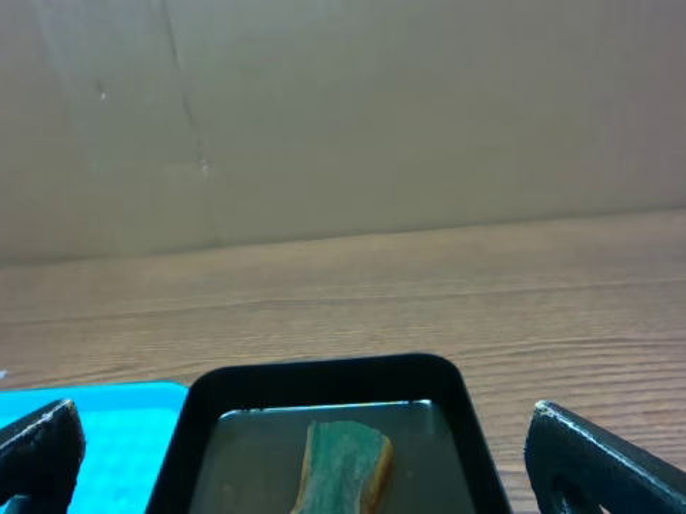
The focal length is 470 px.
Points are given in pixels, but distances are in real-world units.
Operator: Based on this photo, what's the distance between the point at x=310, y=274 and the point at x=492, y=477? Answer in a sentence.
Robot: As the crow flies, the point at x=310, y=274 to the point at x=492, y=477 is 34 cm.
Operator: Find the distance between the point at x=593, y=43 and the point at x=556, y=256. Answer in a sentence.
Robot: As the crow flies, the point at x=593, y=43 to the point at x=556, y=256 is 24 cm.
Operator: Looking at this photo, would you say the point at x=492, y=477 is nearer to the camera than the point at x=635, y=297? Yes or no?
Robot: Yes.
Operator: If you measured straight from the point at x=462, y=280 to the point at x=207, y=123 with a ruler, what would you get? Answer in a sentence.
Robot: The distance separating the point at x=462, y=280 and the point at x=207, y=123 is roughly 36 cm.
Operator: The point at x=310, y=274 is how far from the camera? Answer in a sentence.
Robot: The point at x=310, y=274 sits 55 cm from the camera.
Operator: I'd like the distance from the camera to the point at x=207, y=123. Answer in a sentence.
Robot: Measured from the camera, the point at x=207, y=123 is 56 cm away.
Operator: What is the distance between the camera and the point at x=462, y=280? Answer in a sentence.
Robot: The distance between the lens and the point at x=462, y=280 is 51 cm.
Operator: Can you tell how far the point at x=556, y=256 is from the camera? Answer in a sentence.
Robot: Relative to the camera, the point at x=556, y=256 sits at a depth of 54 cm.
